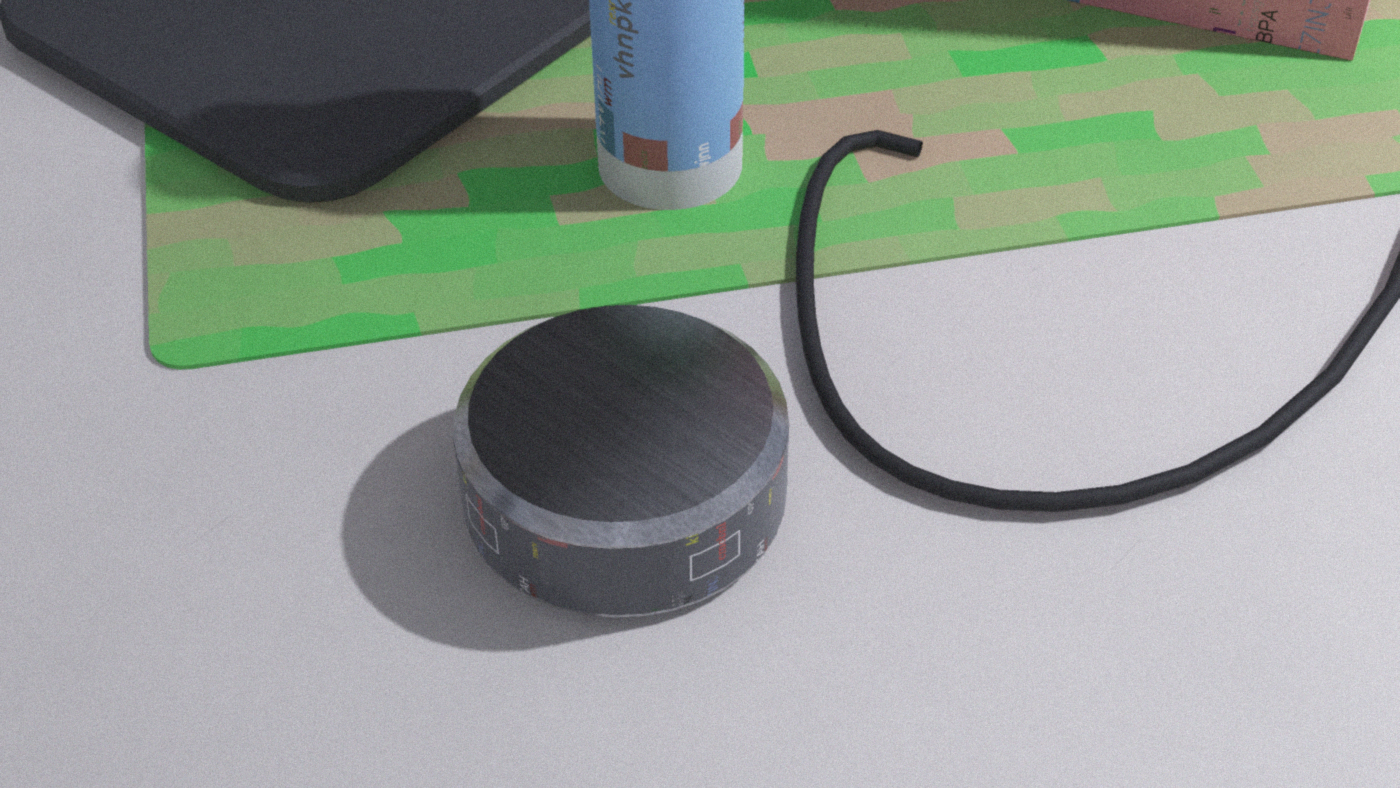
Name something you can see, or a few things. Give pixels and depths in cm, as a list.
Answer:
- can [622,460]: 49.5 cm

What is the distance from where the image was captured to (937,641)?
0.499 m

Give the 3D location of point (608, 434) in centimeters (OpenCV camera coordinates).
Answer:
(-2.3, 1.0, 50.1)

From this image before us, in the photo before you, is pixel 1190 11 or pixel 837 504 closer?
pixel 837 504

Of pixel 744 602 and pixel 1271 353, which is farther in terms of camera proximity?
pixel 1271 353

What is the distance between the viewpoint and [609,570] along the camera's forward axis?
48.7 centimetres

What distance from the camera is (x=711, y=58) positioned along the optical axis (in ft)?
1.903

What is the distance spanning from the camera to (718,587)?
1.652 ft

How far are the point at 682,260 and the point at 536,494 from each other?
0.133m

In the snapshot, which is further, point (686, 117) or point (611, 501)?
point (686, 117)

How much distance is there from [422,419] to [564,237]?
0.271ft

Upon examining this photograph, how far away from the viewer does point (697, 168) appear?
0.605 meters

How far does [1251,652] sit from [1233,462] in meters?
0.061

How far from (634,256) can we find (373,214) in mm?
83

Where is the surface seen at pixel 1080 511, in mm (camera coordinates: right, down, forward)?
(100, 31, 529)

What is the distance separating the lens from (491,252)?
601mm

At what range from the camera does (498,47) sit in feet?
2.160

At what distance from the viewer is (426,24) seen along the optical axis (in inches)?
26.30
